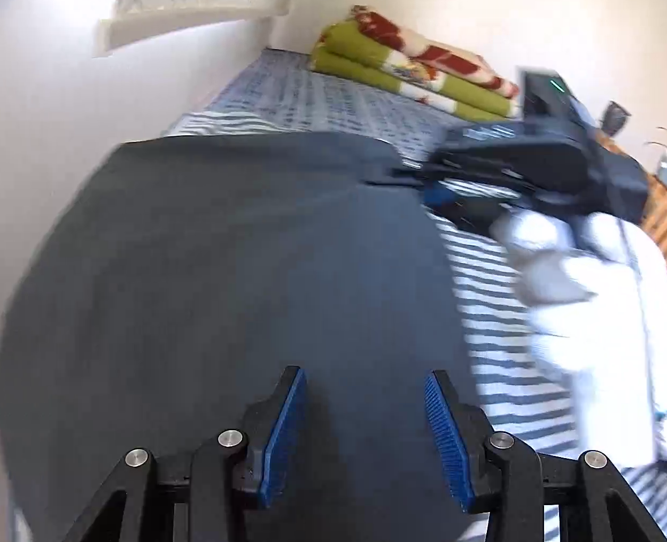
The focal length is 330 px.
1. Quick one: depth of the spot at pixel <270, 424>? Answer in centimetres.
Roughly 8.3 cm.
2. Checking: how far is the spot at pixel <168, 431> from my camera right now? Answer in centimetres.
Roughly 12.2 cm.
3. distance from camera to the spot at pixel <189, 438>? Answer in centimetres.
Roughly 12.3 cm.
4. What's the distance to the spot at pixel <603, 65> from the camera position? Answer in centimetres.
Roughly 128.3 cm.
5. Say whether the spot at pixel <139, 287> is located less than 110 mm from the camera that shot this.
No.
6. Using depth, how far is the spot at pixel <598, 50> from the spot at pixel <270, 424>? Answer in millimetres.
Roughly 2576 mm.
